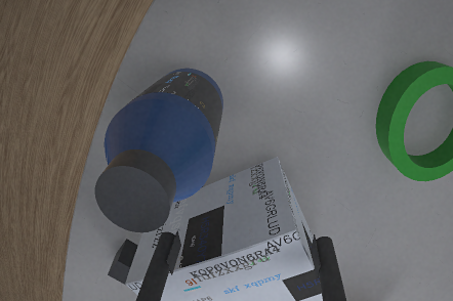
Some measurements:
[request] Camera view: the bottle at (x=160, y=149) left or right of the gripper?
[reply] left
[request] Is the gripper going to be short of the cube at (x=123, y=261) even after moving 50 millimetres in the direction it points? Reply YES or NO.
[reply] NO.
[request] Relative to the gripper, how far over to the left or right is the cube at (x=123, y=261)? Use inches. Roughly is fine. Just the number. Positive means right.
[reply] -5
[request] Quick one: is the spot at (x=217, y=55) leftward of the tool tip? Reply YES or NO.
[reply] YES.
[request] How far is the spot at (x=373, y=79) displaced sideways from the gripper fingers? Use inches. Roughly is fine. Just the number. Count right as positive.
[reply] +4
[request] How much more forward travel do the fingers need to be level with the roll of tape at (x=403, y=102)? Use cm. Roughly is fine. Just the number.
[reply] 7
